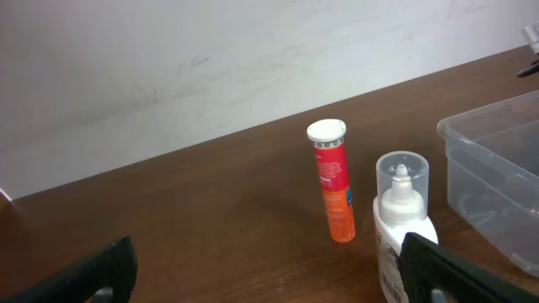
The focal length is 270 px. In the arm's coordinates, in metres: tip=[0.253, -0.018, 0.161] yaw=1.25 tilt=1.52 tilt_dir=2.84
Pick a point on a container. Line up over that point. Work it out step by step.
Container: at (491, 134)
Spot straight below the gripper: below the image
Error right in the image: about 0.213 m
Error up in the image: about 0.191 m
Image right, in the arm's axes = (cos(yaw), sin(yaw)) = (cos(1.25), sin(1.25)) = (0.315, 0.949)
Image up, in the arm's axes = (-sin(yaw), cos(yaw)) = (-0.949, 0.315)
Move = error right * image right + error up * image up = 0.213 * (0.315, 0.949) + 0.191 * (-0.949, 0.315) = (-0.114, 0.262) m
Goal = tip + move = (0.253, -0.018) + (-0.114, 0.262) = (0.139, 0.244) m
Length of the move = sqrt((-0.114)^2 + 0.262^2) = 0.286 m
Lined up before the move (within 0.02 m)? 0.286 >= 0.02, so no
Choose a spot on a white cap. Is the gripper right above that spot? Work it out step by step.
White cap: at (401, 165)
Spot straight below the gripper: below the image
Error right in the image: about 0.076 m
Error up in the image: about 0.078 m
Image right, in the arm's axes = (cos(yaw), sin(yaw)) = (cos(1.25), sin(1.25)) = (0.315, 0.949)
Image up, in the arm's axes = (-sin(yaw), cos(yaw)) = (-0.949, 0.315)
Move = error right * image right + error up * image up = 0.076 * (0.315, 0.949) + 0.078 * (-0.949, 0.315) = (-0.050, 0.097) m
Goal = tip + move = (0.253, -0.018) + (-0.050, 0.097) = (0.203, 0.079) m
Length of the move = sqrt((-0.050)^2 + 0.097^2) = 0.109 m
Lined up (within 0.02 m)? 0.109 >= 0.02, so no
